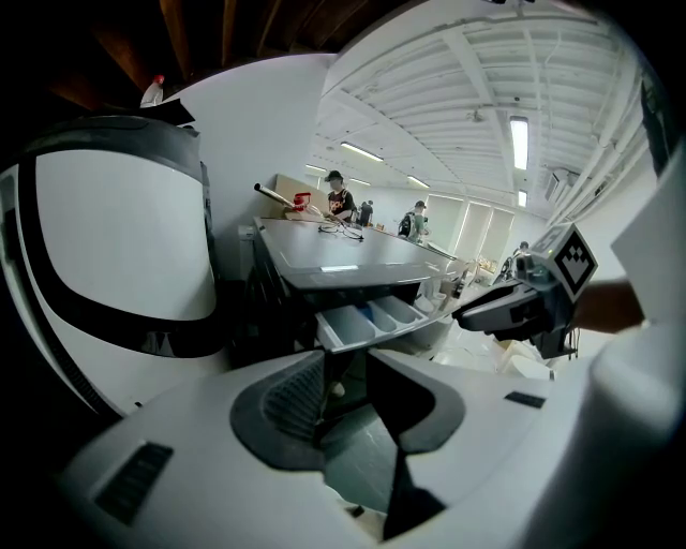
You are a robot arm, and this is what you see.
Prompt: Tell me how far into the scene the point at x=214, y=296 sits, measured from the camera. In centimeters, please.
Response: 34 cm, roughly.

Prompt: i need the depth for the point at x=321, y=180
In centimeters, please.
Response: 554 cm from the camera.

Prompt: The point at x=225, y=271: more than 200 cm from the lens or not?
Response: nope

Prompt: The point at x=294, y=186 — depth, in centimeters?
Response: Depth: 134 cm.

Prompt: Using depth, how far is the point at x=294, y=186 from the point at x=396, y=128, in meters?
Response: Roughly 2.51 m.

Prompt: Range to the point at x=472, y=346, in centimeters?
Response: Roughly 177 cm.

